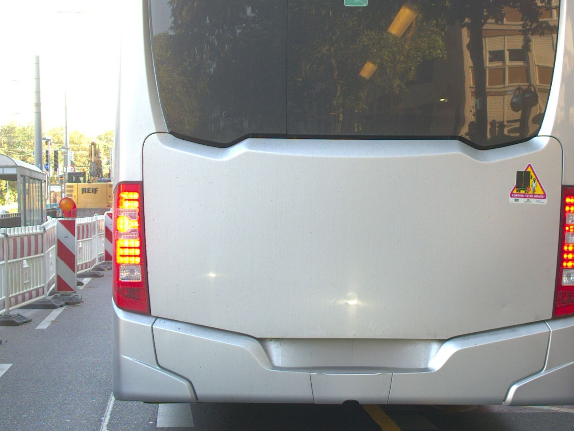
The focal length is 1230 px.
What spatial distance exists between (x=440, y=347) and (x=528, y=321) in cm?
47

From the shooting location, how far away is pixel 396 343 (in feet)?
20.7

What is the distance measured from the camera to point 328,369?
20.6 feet

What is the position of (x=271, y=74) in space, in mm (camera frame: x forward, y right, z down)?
(6293, -78, -718)

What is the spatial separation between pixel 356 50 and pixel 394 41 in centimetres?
20

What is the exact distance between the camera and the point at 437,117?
20.6 ft

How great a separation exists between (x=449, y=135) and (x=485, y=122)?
19cm

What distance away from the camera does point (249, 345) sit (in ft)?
20.7

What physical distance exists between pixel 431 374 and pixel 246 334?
966 millimetres

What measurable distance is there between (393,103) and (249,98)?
733mm

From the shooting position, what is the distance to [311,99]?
627 cm

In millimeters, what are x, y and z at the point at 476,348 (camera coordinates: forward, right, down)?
(6303, 970, 674)

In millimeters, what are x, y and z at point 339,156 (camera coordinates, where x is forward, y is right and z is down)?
(6273, 266, -297)

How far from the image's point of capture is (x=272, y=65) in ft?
20.6

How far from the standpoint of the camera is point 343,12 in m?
6.25

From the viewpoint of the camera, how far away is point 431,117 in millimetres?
6257

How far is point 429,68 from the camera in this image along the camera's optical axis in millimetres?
6306

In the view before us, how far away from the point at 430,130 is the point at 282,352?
1.36 metres
